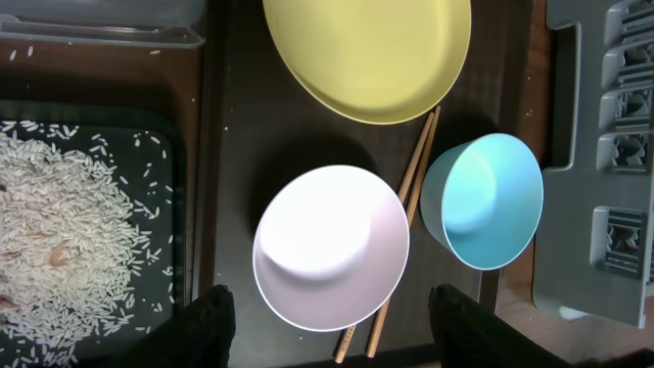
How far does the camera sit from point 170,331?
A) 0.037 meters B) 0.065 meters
B
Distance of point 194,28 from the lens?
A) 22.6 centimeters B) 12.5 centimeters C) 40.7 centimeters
A
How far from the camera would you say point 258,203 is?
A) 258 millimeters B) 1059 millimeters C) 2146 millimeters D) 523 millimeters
A
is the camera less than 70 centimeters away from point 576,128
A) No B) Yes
B
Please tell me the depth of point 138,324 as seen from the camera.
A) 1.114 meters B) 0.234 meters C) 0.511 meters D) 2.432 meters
B
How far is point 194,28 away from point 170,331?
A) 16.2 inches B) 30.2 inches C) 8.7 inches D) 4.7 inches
C
